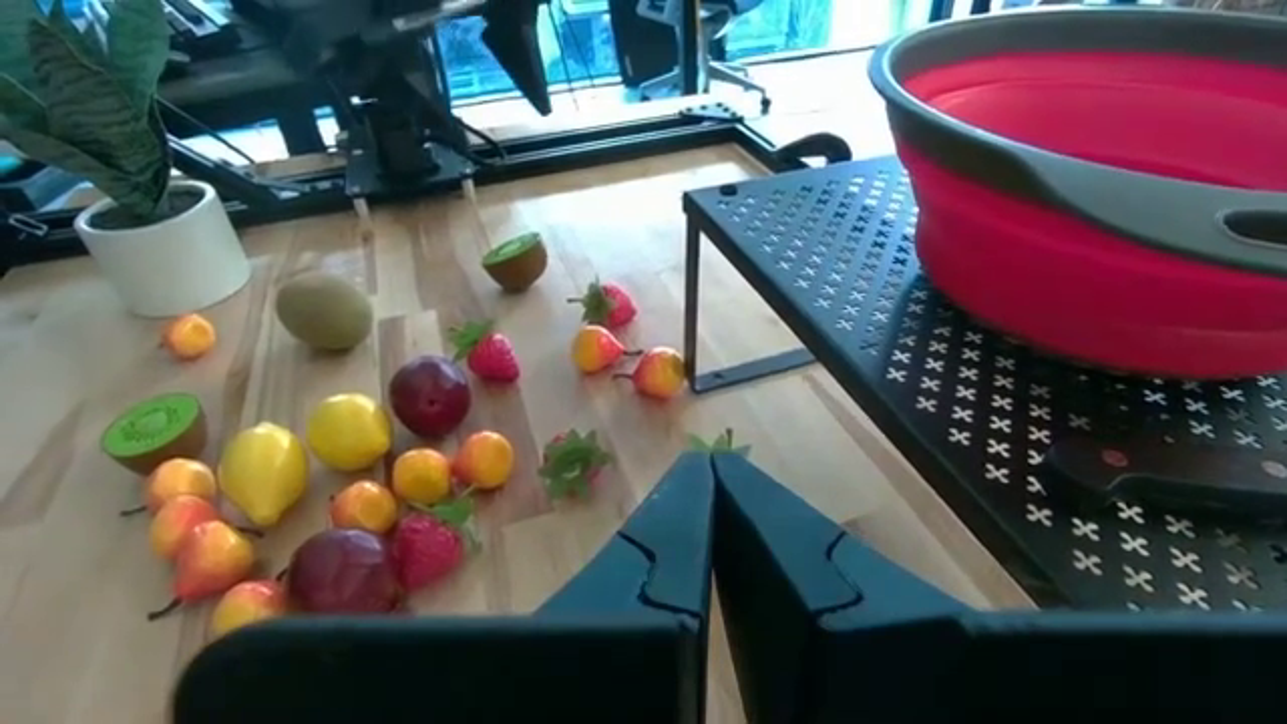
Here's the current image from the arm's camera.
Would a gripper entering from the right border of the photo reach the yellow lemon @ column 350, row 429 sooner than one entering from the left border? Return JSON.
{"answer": "no"}

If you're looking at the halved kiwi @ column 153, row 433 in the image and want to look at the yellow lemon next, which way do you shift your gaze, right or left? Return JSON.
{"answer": "right"}

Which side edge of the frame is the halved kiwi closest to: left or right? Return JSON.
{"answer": "left"}

